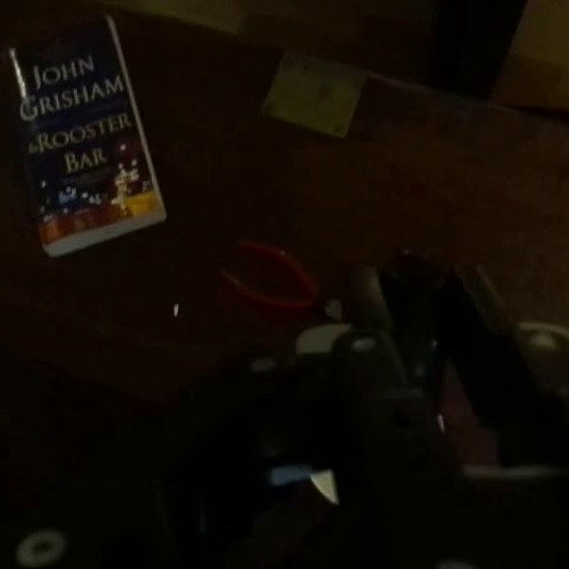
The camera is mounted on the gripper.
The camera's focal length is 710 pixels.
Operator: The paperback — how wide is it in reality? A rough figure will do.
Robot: about 0.10 metres
